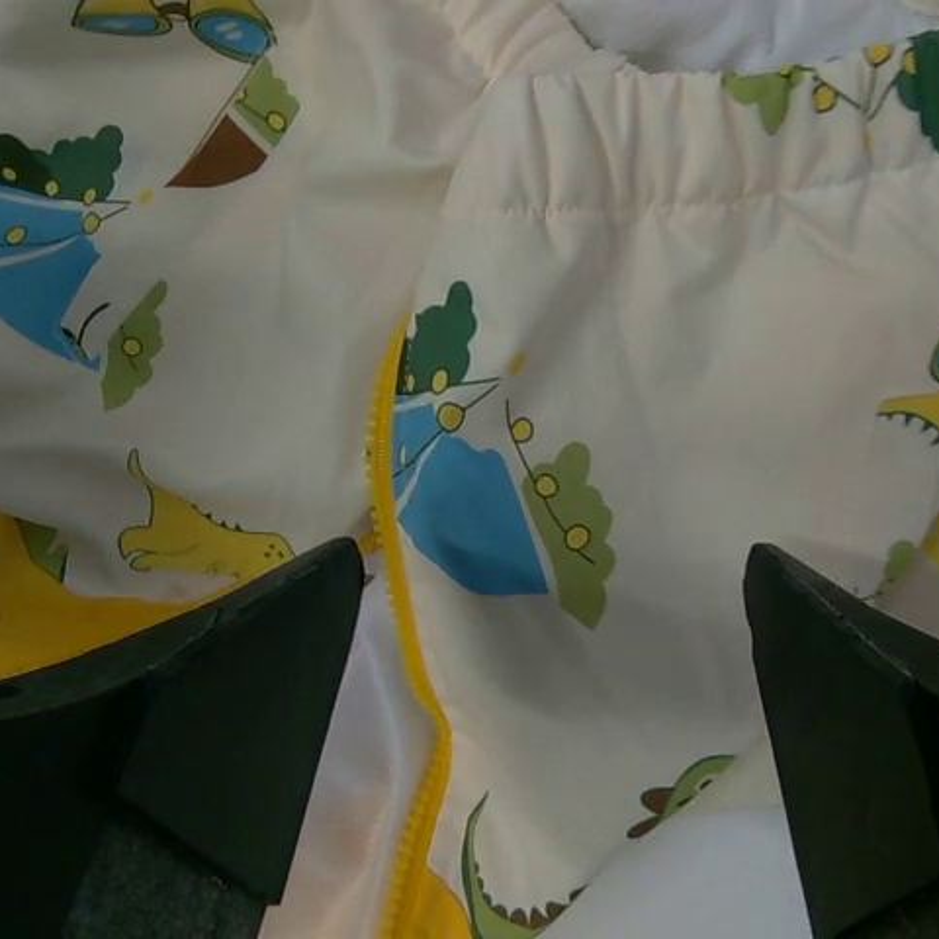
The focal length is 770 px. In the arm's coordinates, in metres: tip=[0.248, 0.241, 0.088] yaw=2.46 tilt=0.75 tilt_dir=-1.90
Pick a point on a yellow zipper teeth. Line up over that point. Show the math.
Yellow zipper teeth: pixel (429, 801)
Spot straight below the gripper: (582, 534)
Gap right in the image ≈ -0.044 m
Gap up in the image ≈ -0.077 m
Image right, in the arm's axes = (cos(yaw), sin(yaw)) = (cos(2.46), sin(2.46)) = (-0.777, 0.630)
Image up, in the arm's axes = (-sin(yaw), cos(yaw)) = (-0.630, -0.777)
Move = gap right × image right + gap up × image up = -0.044 × (-0.777, 0.630) + (-0.077) × (-0.630, -0.777) = (0.083, 0.032) m
New position = tip + move = (0.248, 0.241) + (0.083, 0.032) = (0.331, 0.273) m
Length of the move = √(0.083² + 0.032²) = 0.089 m
Lined up to begin with (within 0.02 m)? 0.089 ≥ 0.02, so no
